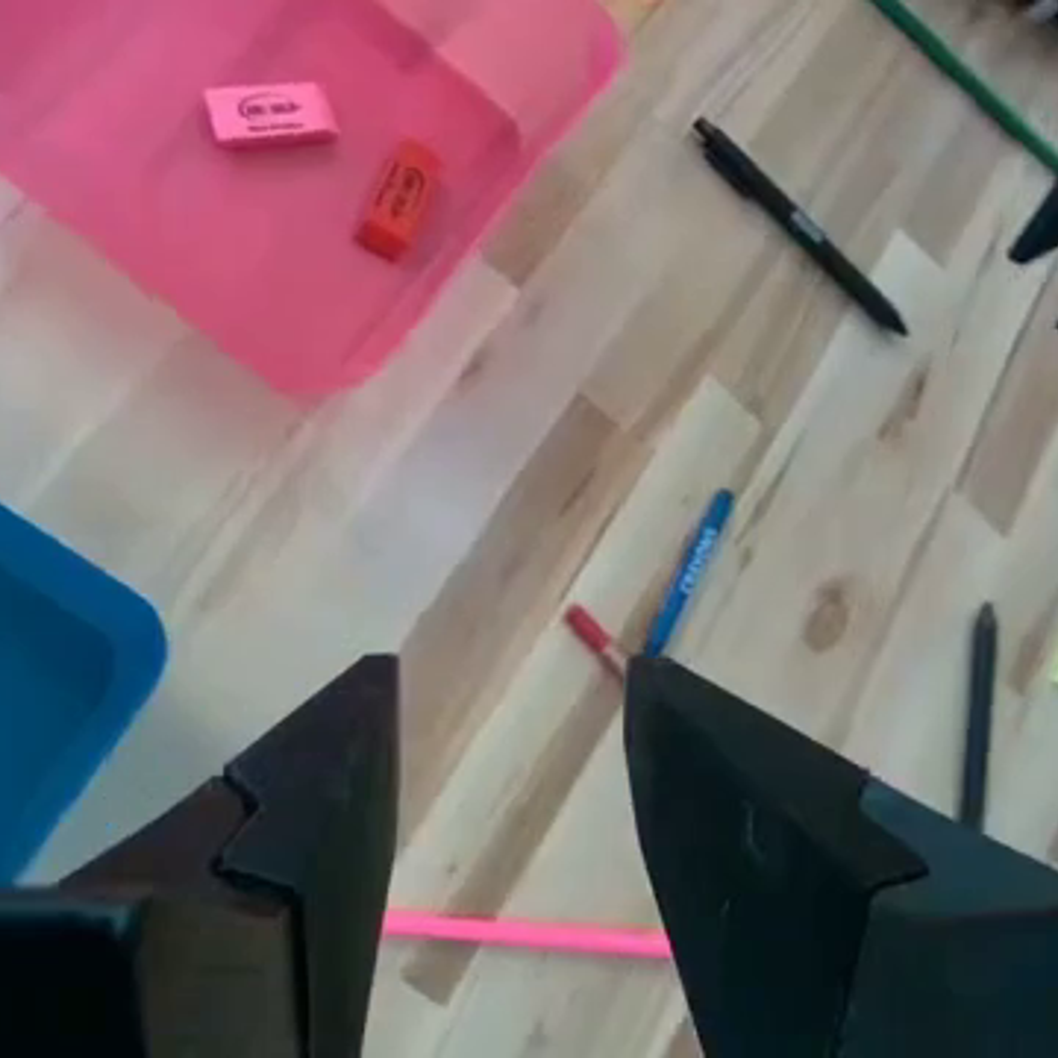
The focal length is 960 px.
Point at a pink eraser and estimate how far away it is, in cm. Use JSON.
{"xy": [271, 110], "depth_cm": 37.5}
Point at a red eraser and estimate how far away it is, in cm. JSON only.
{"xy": [398, 201], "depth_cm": 38.5}
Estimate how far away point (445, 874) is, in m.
0.352
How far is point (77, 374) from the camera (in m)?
0.339
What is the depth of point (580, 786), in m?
0.374
